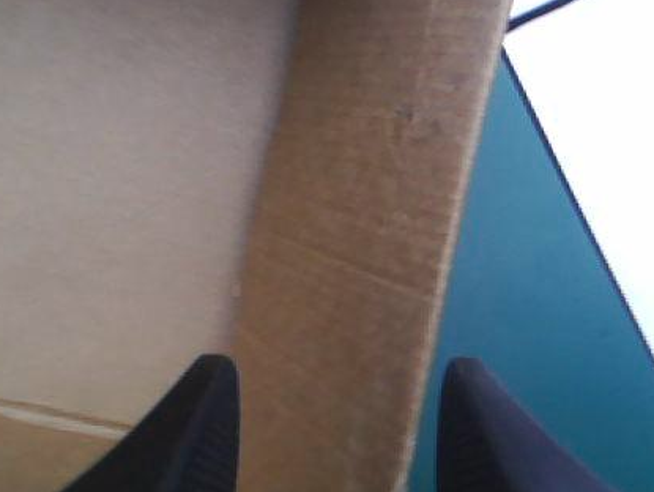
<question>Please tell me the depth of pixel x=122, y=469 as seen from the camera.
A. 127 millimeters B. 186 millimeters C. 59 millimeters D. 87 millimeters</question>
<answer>D</answer>
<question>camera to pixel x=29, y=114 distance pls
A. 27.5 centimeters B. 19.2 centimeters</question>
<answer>A</answer>
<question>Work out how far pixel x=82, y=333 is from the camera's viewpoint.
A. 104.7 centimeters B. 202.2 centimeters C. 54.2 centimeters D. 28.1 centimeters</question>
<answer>D</answer>
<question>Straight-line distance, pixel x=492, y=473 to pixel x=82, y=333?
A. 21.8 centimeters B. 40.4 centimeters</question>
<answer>A</answer>
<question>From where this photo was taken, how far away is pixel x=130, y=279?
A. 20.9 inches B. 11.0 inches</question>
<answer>B</answer>
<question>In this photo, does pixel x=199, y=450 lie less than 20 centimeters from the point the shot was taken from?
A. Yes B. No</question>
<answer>A</answer>
